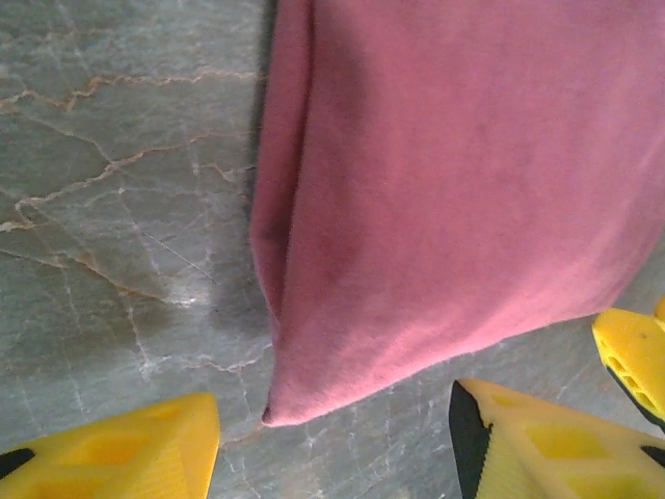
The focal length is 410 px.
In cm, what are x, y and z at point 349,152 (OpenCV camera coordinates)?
(0.5, -2.3, 9.6)

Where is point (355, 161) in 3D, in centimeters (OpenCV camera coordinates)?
(0.7, -2.1, 9.7)

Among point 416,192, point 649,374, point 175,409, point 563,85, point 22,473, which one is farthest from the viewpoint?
point 649,374

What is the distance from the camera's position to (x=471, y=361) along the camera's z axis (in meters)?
0.198

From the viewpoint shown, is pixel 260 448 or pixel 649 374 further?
pixel 649 374

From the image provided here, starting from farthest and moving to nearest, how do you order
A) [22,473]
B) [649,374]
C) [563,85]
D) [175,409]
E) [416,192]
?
[649,374], [563,85], [416,192], [175,409], [22,473]

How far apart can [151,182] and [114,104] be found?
17 millimetres

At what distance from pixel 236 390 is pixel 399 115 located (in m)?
0.093

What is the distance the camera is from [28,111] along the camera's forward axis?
73 mm

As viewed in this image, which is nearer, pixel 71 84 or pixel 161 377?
pixel 71 84

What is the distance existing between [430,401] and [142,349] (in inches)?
5.52

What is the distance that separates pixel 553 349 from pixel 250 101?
23.8cm

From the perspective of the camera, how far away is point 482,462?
0.067 metres

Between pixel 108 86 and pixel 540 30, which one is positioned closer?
pixel 108 86

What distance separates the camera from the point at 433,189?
11.2cm

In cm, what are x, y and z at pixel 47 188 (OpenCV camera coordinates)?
(-5.5, -1.2, 7.9)

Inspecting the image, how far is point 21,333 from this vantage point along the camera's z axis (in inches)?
3.46

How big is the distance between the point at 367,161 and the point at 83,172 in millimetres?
61

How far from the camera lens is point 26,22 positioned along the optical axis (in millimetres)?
68

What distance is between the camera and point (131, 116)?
0.268ft

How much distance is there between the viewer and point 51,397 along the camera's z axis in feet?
0.320

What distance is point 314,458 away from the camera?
6.50 inches

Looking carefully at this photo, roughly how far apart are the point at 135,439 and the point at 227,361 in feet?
0.171
